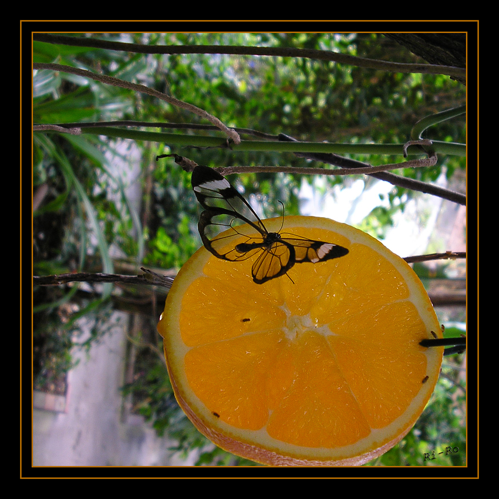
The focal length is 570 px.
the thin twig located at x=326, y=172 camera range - 18 centimeters.
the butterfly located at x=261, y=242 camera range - 15 centimeters.
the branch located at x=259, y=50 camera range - 16 centimeters.
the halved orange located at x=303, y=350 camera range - 17 centimeters.
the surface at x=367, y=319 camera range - 17 centimeters.
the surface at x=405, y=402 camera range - 17 centimeters.
